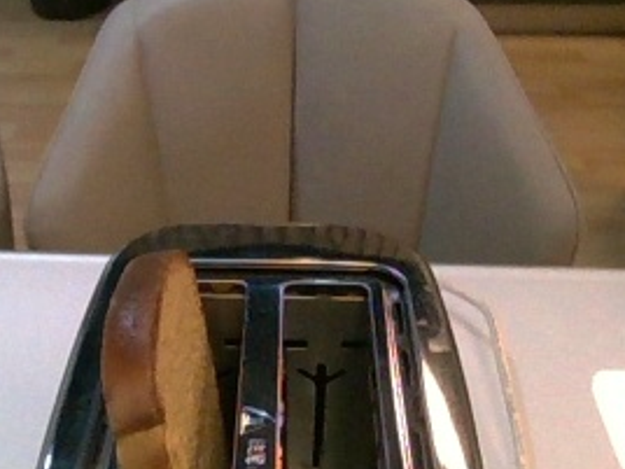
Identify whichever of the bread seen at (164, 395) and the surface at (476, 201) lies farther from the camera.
The surface at (476, 201) is further.
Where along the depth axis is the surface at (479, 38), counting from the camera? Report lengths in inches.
Approximately 35.5 in.
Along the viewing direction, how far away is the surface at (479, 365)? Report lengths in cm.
66.8 cm.
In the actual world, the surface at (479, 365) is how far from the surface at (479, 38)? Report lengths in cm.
roughly 36.4 cm
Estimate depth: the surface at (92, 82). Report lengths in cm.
It's about 86.2 cm away.
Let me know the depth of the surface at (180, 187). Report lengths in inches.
It's roughly 35.5 in from the lens.
